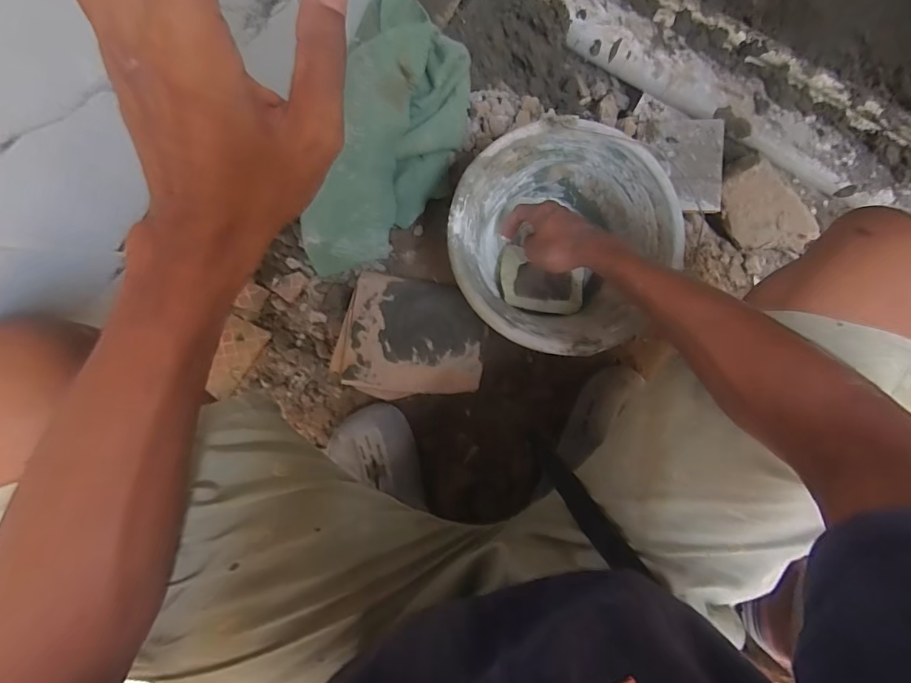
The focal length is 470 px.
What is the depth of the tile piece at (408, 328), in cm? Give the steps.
Edges: (339, 335), (485, 335)
Physical span ≈ 18.9 cm
Span in the image = 485 − 339 = 146 px
Distance = focal length × physical span ÷ span in the image = 470 × 18.9 ÷ 146 = 60.8 cm
